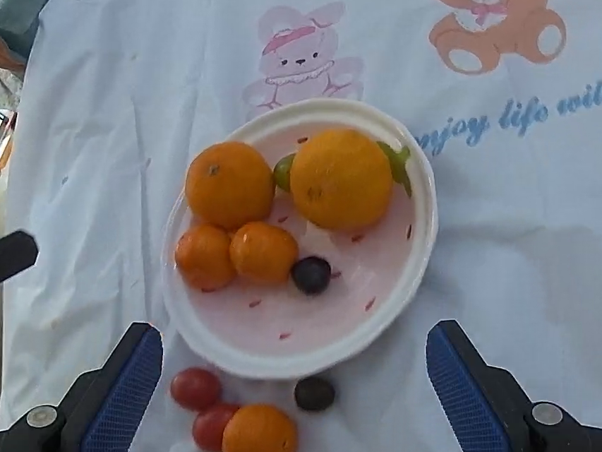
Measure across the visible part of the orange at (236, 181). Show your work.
True size ≈ 6.1 cm
Endpoints: (187, 201), (271, 169)
Size in the image = sqrt((271 - 187)^2 + (201 - 169)^2) = 90 px
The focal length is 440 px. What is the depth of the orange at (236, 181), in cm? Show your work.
Depth = focal length * true size / size in the image = 440 * 6.1 / 90 = 29.8 cm
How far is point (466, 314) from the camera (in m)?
0.212
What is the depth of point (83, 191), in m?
0.413
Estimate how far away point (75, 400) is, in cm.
7.9
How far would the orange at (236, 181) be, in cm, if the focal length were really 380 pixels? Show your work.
Depth = focal length * true size / size in the image = 380 * 6.1 / 90 = 25.8 cm
